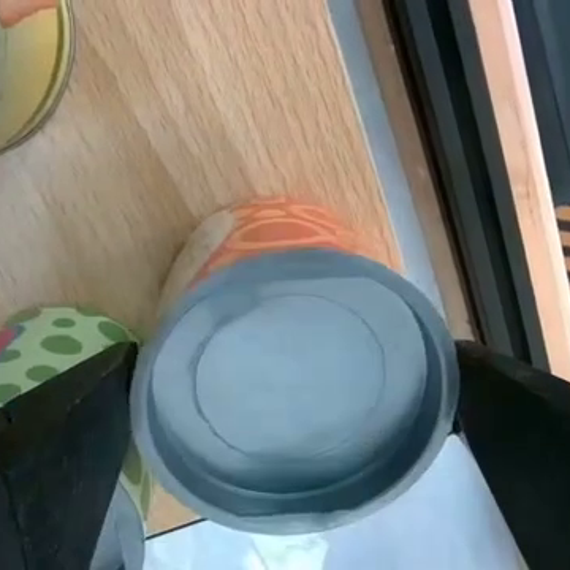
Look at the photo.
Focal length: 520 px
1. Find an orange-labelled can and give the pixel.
<296, 380>
